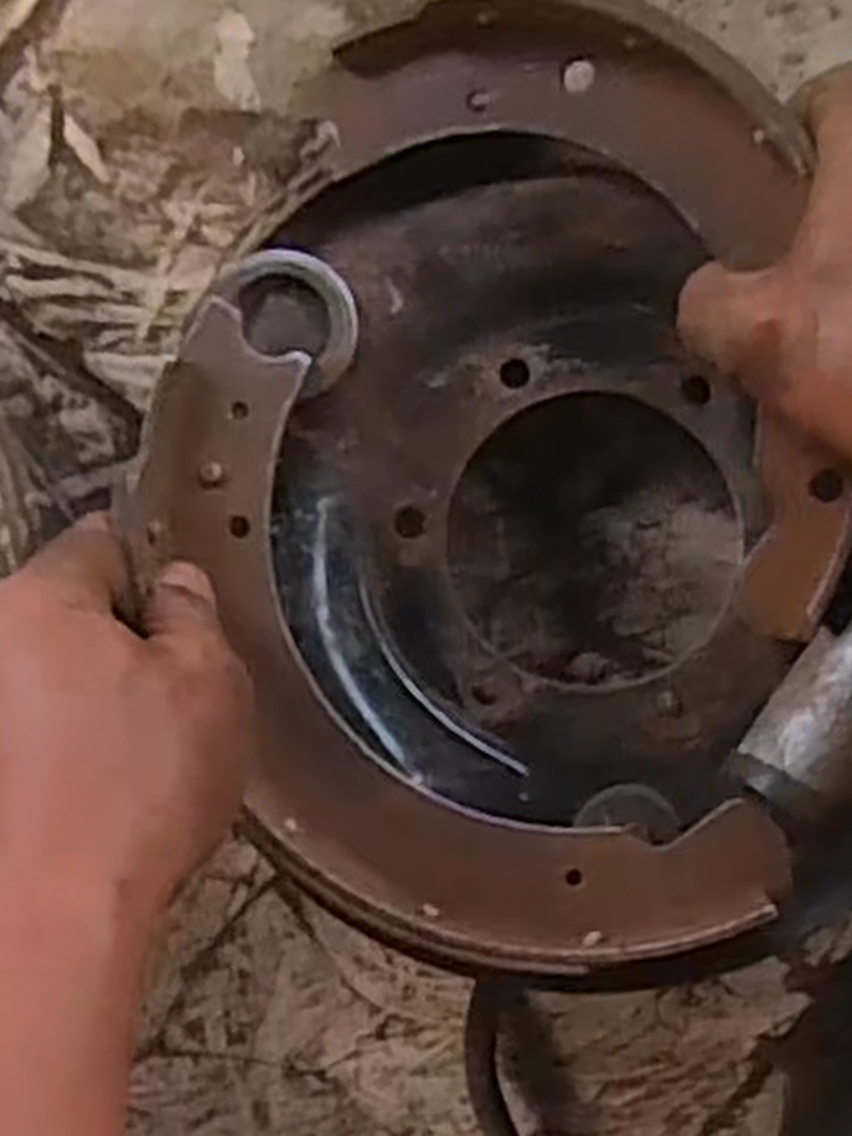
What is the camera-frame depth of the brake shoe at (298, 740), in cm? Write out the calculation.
Edges: (166, 367), (743, 935)
Real span across the line of sight ≈ 22.6 cm
Apparent span = √((743 - 166)² + (935 - 367)²) = 810 px
Focal length ≈ 1340 px
Depth = focal length · real span / apparent span = 1340 · 22.6 / 810 = 37.4 cm
